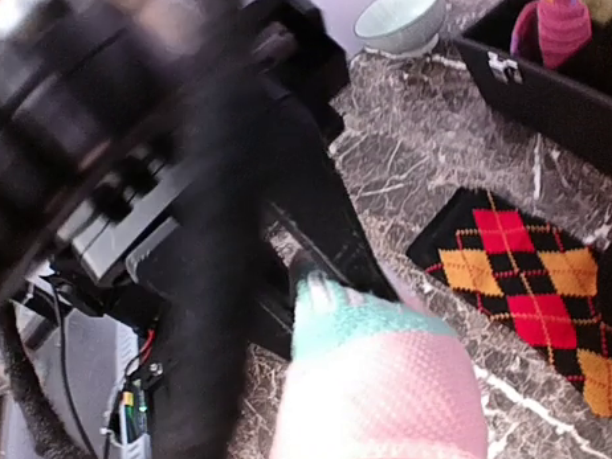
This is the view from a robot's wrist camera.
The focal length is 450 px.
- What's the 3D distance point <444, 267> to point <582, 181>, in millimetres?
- Around 117 millimetres, point to point.
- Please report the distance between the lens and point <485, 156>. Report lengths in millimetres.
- Approximately 341 millimetres.
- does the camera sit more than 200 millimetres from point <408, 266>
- Yes
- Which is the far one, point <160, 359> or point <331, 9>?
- Probably point <331, 9>.
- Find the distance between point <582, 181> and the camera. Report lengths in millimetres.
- Estimated at 274 millimetres.
